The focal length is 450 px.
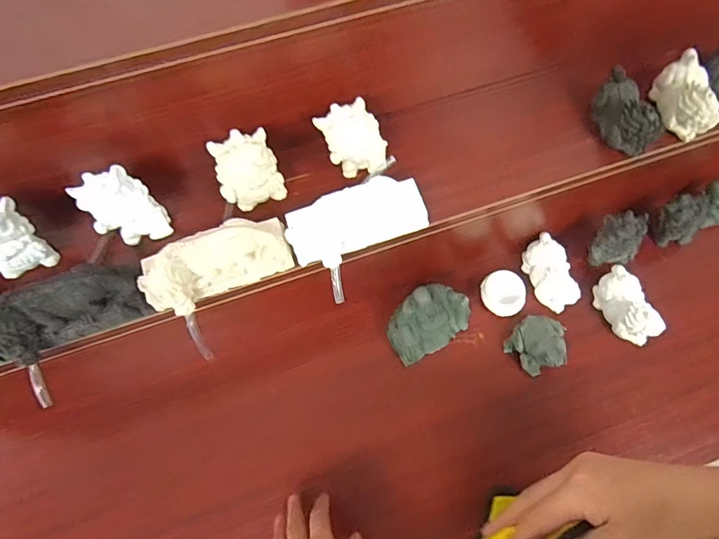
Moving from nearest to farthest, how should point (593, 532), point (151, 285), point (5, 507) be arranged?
point (593, 532) → point (151, 285) → point (5, 507)

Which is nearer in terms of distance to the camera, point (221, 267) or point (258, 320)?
point (221, 267)

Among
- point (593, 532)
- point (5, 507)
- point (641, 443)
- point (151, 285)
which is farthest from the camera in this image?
point (5, 507)

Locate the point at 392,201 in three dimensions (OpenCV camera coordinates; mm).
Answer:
(42, -86, 554)

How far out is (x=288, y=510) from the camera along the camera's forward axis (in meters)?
0.601

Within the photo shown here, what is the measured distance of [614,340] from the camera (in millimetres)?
658

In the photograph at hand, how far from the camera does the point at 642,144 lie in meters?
0.578

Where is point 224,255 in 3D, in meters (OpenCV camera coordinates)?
(-0.154, -0.016, 0.532)

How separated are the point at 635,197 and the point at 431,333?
0.429 metres

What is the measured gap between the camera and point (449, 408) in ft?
2.170

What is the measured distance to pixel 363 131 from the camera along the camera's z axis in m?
0.564

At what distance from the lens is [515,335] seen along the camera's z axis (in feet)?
2.184

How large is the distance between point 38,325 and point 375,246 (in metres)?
0.384

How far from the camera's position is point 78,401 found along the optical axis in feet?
2.373

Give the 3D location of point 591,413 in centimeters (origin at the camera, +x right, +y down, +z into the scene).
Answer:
(34.6, 21.5, 63.2)

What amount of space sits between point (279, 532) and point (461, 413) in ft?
0.954

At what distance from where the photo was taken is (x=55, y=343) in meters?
0.543

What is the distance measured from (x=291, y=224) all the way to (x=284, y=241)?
0.073 feet

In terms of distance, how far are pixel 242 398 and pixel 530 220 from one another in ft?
1.815

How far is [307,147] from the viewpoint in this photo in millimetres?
661

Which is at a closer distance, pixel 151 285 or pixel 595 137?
pixel 151 285

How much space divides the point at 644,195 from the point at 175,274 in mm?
733

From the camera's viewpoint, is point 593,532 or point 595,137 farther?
point 595,137
